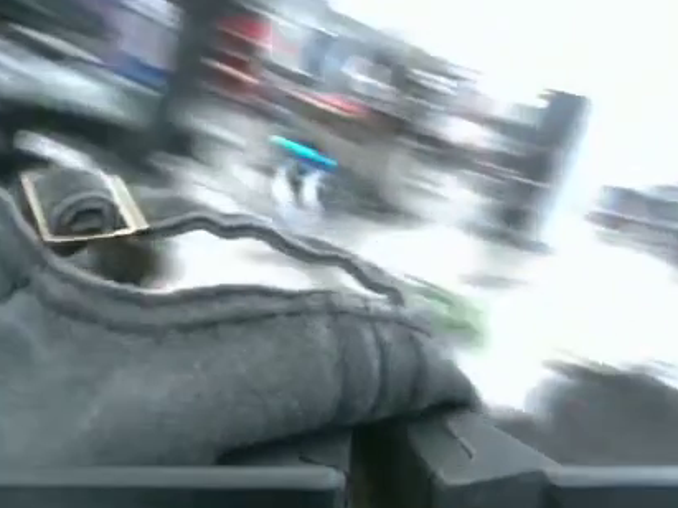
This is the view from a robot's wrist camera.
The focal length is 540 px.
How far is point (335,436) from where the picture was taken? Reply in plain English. Roughly 2.6 in.
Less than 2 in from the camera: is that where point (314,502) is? yep
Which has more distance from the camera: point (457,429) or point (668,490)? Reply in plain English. That's point (457,429).
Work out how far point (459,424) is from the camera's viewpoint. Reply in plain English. Its depth is about 2.7 in.
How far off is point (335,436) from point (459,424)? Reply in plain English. roughly 0.6 in
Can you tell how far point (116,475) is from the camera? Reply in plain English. It's roughly 1.4 in from the lens.
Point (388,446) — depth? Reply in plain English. 2.8 in from the camera.
